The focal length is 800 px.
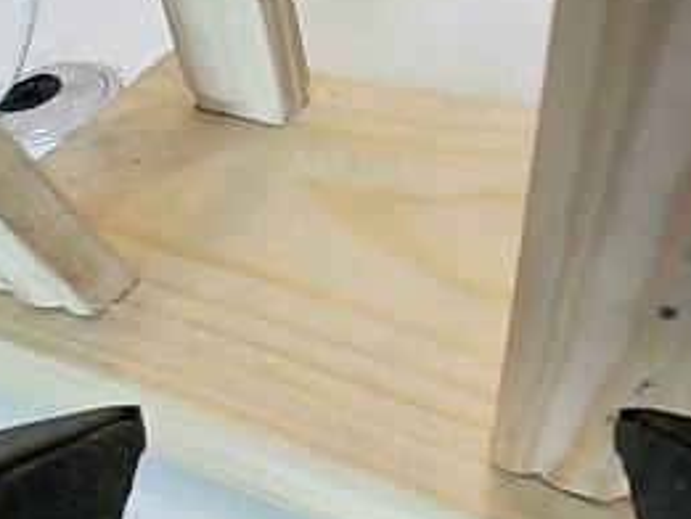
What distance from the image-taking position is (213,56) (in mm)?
252

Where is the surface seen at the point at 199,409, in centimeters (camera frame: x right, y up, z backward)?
(-3.1, -3.2, -17.0)

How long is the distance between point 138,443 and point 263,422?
0.225ft

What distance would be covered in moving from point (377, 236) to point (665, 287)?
0.117 m

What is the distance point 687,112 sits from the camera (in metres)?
0.074

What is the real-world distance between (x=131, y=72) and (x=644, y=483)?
0.996 feet

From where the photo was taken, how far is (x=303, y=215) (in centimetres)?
21.6

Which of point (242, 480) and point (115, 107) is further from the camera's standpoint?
point (115, 107)

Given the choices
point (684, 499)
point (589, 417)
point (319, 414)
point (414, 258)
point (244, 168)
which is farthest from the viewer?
point (244, 168)

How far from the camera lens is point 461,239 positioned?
0.199m

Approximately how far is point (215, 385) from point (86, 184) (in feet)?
0.315

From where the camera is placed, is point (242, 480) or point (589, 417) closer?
point (589, 417)

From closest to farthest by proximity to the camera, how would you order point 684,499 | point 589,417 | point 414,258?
point 684,499 < point 589,417 < point 414,258

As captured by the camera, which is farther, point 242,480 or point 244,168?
point 244,168

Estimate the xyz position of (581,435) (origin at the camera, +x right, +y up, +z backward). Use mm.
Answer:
(38, -28, -125)

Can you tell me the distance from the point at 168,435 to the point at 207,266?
0.047 meters

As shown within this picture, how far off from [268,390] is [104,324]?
0.050 metres

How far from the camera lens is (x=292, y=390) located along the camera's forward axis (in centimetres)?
17.0

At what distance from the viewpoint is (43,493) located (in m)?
0.075

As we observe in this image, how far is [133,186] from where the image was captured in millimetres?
238

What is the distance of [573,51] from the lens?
74 mm

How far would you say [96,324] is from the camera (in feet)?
0.644

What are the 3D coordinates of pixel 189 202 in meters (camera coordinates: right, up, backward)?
(-0.043, 0.015, -0.228)
